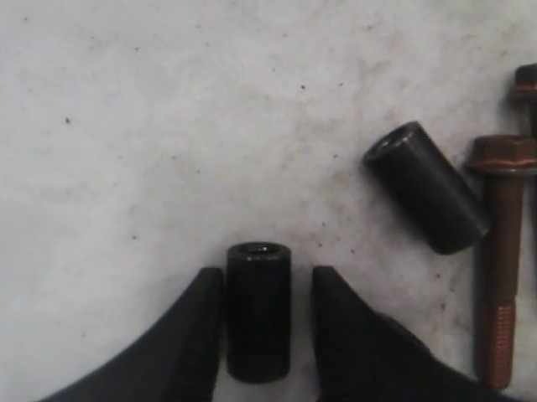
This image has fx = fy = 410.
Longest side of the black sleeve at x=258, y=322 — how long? 3.6 cm.
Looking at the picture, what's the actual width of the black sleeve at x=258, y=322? 1.7 cm.
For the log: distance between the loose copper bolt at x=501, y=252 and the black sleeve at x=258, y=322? 6.8 cm.
